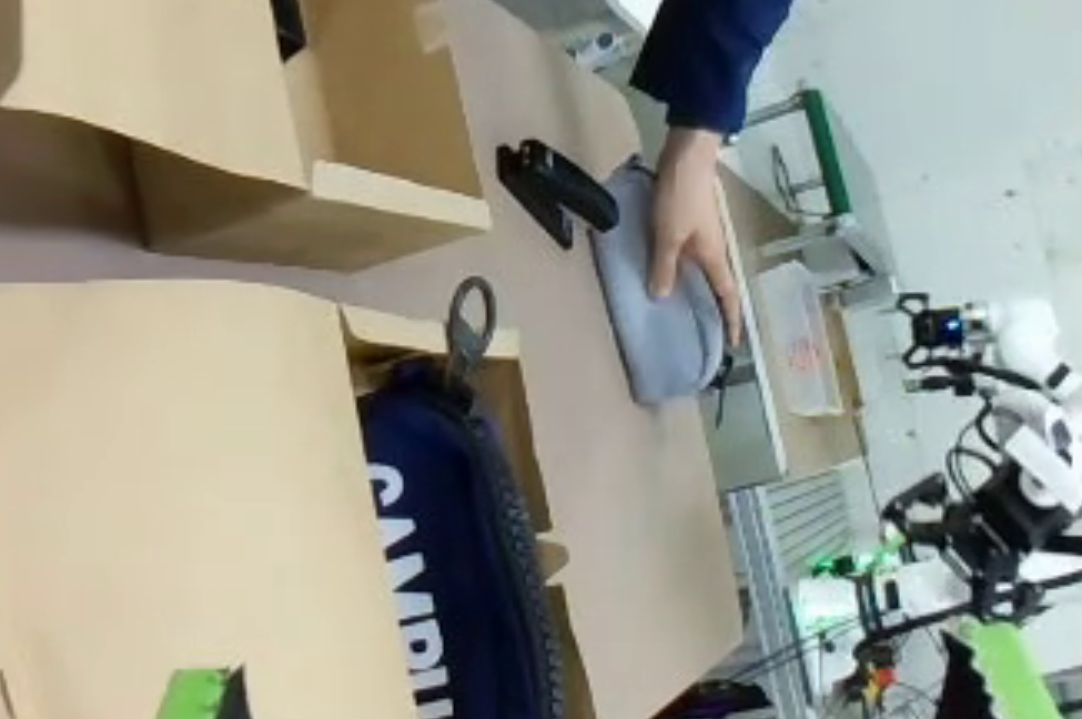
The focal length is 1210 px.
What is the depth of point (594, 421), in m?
0.96
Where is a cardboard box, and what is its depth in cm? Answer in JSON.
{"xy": [151, 474], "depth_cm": 35.3}
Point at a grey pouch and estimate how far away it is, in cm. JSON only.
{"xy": [667, 334], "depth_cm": 113.8}
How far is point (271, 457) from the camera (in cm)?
41.2
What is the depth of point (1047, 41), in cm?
333.7
